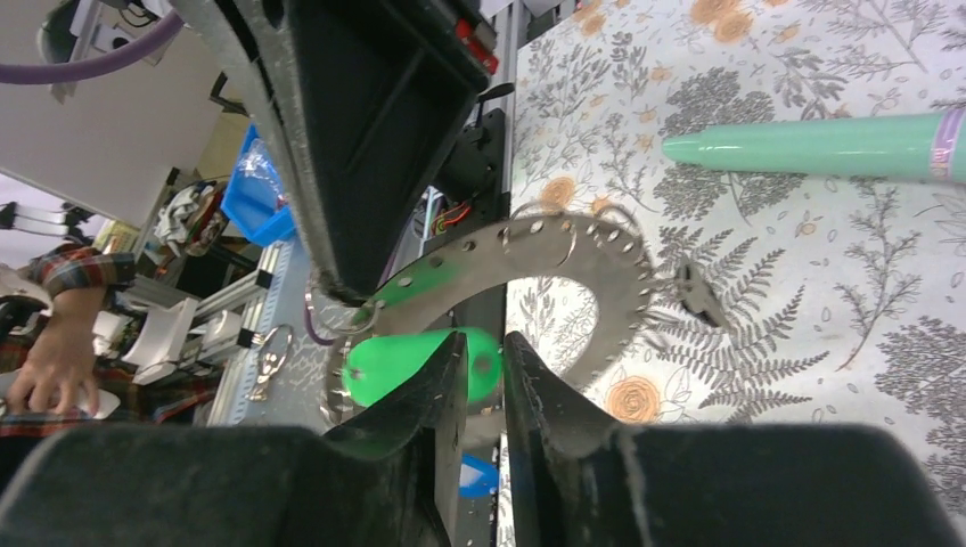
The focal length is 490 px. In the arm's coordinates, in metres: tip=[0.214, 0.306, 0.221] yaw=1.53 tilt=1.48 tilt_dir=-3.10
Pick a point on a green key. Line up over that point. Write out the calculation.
Green key: at (392, 367)
Where the gripper would land: (718, 463)
Offset right in the picture ≈ -0.024 m
Offset up in the picture ≈ -0.007 m (as if seen from straight overhead; perspective puts the point's pixel above the landing spot)
Picture right, in the arm's axes = (cos(yaw), sin(yaw)) = (cos(1.53), sin(1.53)) = (0.041, 0.999)
Picture up, in the arm's axes = (-sin(yaw), cos(yaw)) = (-0.999, 0.041)
Move = offset right × picture right + offset up × picture up = -0.024 × (0.041, 0.999) + (-0.007) × (-0.999, 0.041) = (0.006, -0.024) m
Goal = tip + move = (0.214, 0.306) + (0.006, -0.024) = (0.220, 0.282) m
Length of the move = √(0.006² + (-0.024)²) = 0.025 m
Lined up before moving (within 0.02 m)? 0.025 ≥ 0.02, so no
